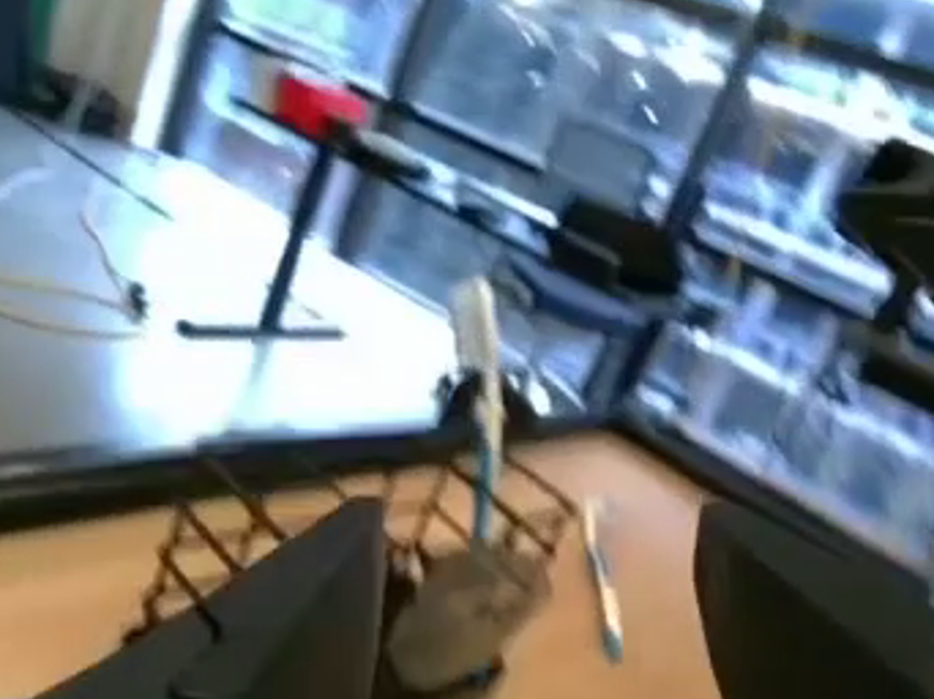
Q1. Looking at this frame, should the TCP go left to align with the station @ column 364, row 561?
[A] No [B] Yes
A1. B

